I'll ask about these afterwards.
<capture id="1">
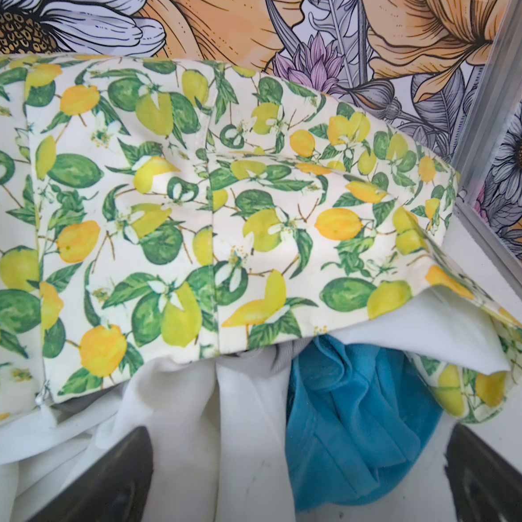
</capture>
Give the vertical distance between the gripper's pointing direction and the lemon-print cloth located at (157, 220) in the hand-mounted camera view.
Up by 0.04 meters.
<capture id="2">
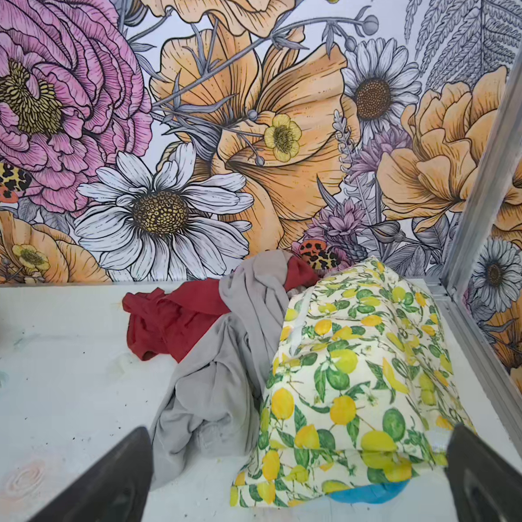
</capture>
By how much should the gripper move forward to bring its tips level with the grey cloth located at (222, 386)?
0.17 meters.
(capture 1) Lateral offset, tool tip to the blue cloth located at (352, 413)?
Right by 0.03 meters.
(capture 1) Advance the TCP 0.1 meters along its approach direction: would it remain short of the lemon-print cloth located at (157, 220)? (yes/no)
No.
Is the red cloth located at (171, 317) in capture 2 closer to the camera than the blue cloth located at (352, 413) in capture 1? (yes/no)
No.
